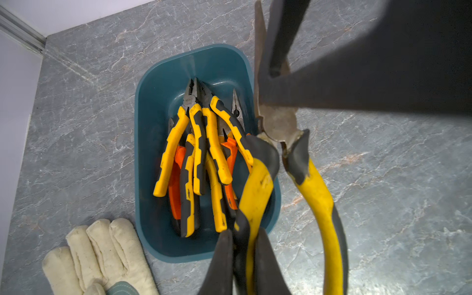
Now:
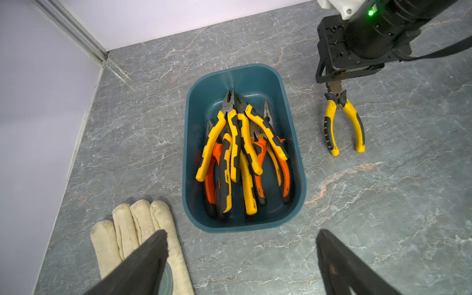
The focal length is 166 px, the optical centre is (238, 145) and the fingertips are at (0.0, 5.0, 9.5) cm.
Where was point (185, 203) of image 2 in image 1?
[140, 228]
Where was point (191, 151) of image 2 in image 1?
[149, 160]
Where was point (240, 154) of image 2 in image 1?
[205, 159]
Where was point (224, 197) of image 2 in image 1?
[184, 219]
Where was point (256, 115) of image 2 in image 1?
[222, 110]
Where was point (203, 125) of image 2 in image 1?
[164, 124]
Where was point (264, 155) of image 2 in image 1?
[234, 157]
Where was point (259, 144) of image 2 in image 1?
[228, 145]
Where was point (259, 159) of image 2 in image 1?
[229, 163]
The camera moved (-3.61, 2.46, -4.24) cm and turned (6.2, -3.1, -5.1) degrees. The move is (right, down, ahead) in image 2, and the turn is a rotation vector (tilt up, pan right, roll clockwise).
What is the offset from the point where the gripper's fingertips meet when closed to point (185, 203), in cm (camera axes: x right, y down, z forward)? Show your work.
In image 1: (140, 228)
Lens distortion: small
With the camera's turn undone = (140, 228) rotated by (-6.2, 3.1, 5.1) degrees = (139, 239)
Disparity in x = 139 - 185 = -46 px
Pixels from centre = 139 - 238 = -99 px
Depth = (focal length * move right - pixels from centre * move ahead) / disparity = (166 * (-3.61) - (-99) * (-4.24)) / (-46) = (-599.26 - 419.76) / (-46) = -1019.02 / (-46) = 22.2 cm
Right of the camera ≈ -7.0 cm
Down from the camera ≈ 7.3 cm
From the fingertips = (right, down, depth) - fingertips = (-7.0, 7.3, 22.2) - (0.0, 5.0, 9.5) = (-7.0, 2.3, 12.7) cm
Between the fingers? no
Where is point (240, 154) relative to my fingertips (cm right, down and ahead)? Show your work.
In image 1: (205, 159)
Lens distortion: small
With the camera's turn undone = (205, 159) rotated by (-6.2, 3.1, 5.1) degrees = (212, 174)
Disparity in x = 212 - 240 = -28 px
Pixels from centre = 212 - 238 = -26 px
Depth = (focal length * move right - pixels from centre * move ahead) / disparity = (166 * (-3.61) - (-26) * (-4.24)) / (-28) = (-599.26 - 110.24) / (-28) = -709.5 / (-28) = 25.3 cm
Right of the camera = (x - centre x) * depth / focal length = (240 - 238) * 25.3 / 166 = 0.3 cm
Down from the camera = (y - centre y) * depth / focal length = (154 - 145) * 25.3 / 166 = 1.4 cm
From the fingertips = (right, down, depth) - fingertips = (0.3, 1.4, 25.3) - (0.0, 5.0, 9.5) = (0.3, -3.6, 15.8) cm
Between the fingers? no
